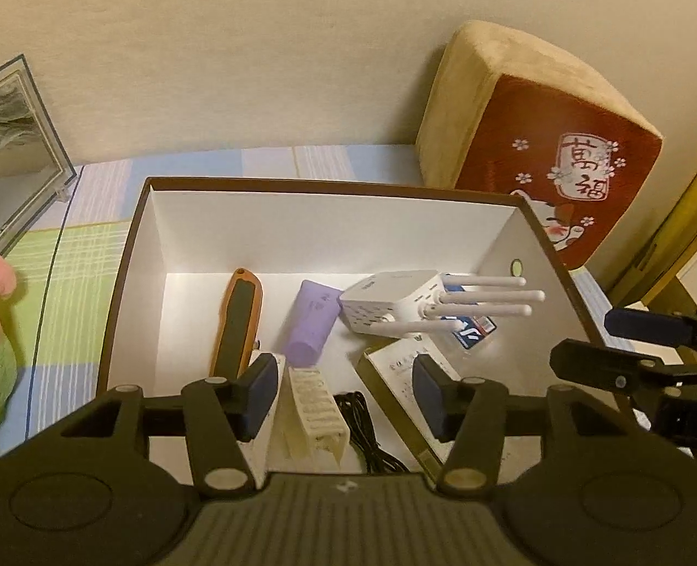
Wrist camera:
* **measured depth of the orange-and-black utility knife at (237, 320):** 13in
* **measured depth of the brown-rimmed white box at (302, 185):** 12in
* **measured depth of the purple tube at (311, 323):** 14in
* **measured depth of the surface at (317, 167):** 21in
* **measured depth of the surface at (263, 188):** 12in
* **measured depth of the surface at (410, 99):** 21in
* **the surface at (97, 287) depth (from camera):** 14in
